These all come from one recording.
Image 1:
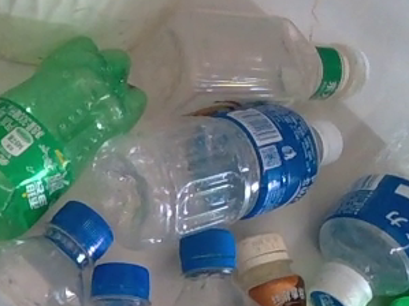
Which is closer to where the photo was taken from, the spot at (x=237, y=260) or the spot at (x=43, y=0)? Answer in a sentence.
Measured from the camera, the closer of the spot at (x=237, y=260) and the spot at (x=43, y=0) is the spot at (x=43, y=0).
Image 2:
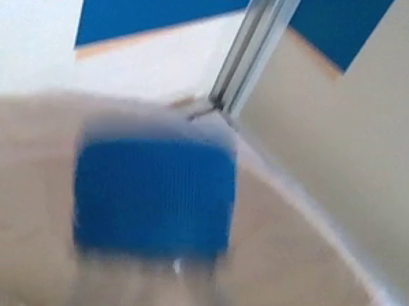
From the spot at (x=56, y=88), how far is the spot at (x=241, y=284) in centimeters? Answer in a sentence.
The Euclidean distance from the spot at (x=56, y=88) to the spot at (x=241, y=284) measures 36.2cm.
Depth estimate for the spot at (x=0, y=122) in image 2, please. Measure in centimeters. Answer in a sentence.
The picture puts the spot at (x=0, y=122) in image 2 at a depth of 23.1cm.
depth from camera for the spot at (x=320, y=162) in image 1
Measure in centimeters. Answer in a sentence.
The camera sees the spot at (x=320, y=162) in image 1 at a depth of 34.6cm.
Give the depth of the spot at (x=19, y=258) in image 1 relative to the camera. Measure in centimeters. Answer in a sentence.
The spot at (x=19, y=258) in image 1 is at a depth of 23.4cm.
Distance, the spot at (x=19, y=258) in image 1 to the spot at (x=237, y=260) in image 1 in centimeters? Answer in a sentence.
Taking depth into account, the spot at (x=19, y=258) in image 1 and the spot at (x=237, y=260) in image 1 are 12.9cm apart.
